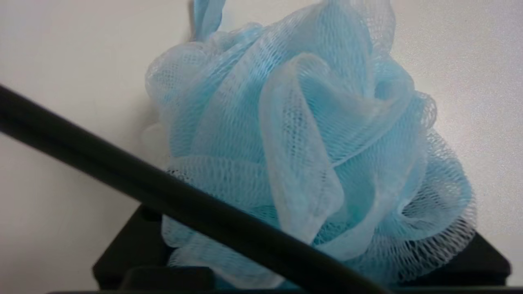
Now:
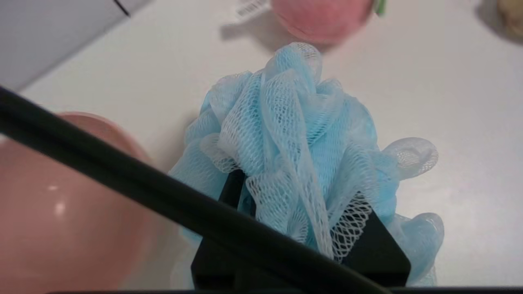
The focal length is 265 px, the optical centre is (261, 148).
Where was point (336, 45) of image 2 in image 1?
out of view
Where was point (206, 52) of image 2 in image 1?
out of view
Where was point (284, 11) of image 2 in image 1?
out of view
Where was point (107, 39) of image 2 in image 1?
out of view
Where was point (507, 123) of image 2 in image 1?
out of view
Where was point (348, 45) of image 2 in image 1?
out of view
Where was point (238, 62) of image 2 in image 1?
out of view
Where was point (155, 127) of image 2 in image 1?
out of view
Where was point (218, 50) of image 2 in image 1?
out of view
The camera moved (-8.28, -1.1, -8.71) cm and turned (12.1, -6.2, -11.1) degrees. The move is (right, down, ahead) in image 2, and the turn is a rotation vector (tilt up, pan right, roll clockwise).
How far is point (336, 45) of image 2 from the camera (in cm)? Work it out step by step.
In image 1: out of view, so can't triangulate
Depth ≈ 27.7 cm
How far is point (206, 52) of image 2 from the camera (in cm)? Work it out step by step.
In image 1: out of view, so can't triangulate
Depth ≈ 29.1 cm
